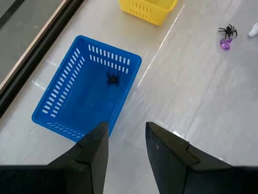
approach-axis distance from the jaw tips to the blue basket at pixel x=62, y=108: 18.1 cm
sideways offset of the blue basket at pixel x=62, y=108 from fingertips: 9.6 cm left
